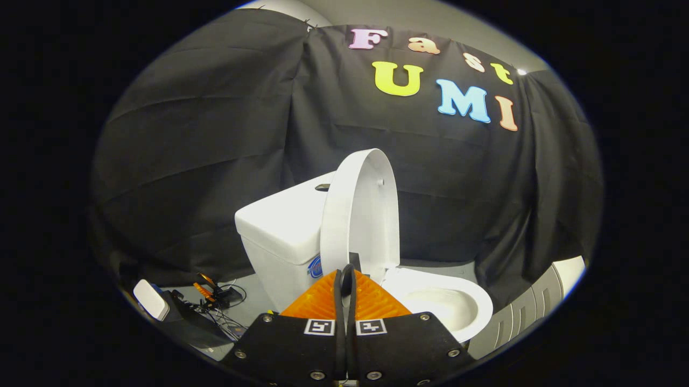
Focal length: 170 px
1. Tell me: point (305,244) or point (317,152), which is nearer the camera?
point (305,244)
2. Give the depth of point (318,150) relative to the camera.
1090 millimeters
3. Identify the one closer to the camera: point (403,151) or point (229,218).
point (229,218)
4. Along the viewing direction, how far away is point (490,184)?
902 millimeters
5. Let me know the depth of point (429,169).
1009 millimeters
